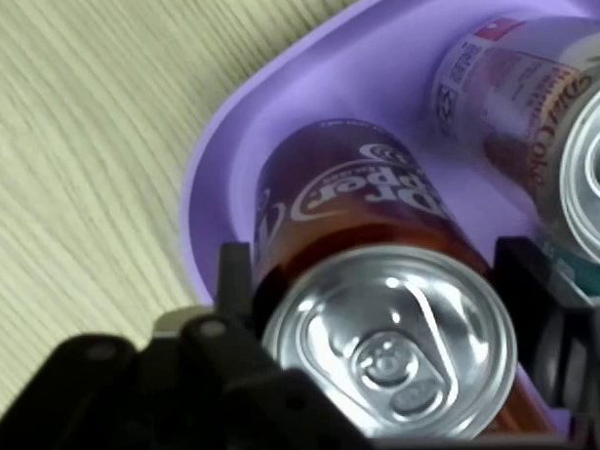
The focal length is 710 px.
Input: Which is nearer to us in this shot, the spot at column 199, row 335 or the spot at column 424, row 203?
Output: That's the spot at column 199, row 335.
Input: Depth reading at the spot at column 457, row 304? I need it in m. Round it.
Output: 0.15m from the camera.
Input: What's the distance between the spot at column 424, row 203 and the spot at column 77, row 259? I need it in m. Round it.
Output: That's roughly 0.16m.
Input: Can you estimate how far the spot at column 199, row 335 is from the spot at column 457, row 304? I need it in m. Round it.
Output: Best guess: 0.06m.
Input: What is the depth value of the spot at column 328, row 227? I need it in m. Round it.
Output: About 0.16m.
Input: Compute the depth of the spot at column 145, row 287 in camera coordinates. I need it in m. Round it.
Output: 0.28m from the camera.
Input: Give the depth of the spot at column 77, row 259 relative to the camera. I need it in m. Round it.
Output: About 0.28m from the camera.
